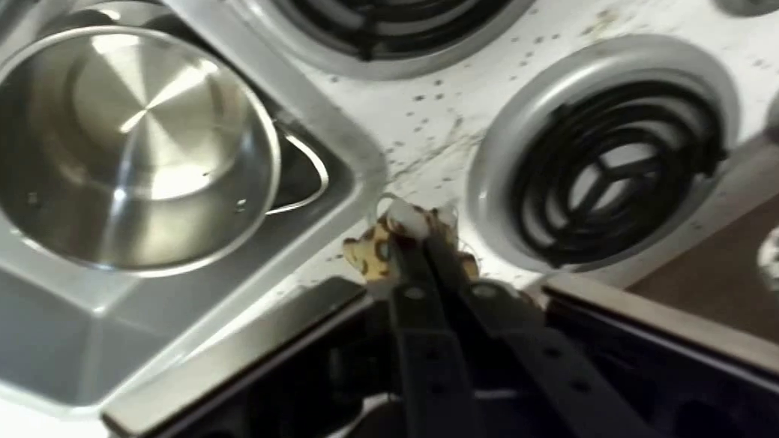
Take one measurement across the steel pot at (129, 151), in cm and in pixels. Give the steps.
Physical span ≈ 12.3 cm
Edges: (7, 60), (223, 255)
Span in pixels = √((223 − 7)² + (255 − 60)²) = 291 px
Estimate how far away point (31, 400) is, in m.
0.324
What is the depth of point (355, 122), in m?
0.239
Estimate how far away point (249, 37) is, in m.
0.209
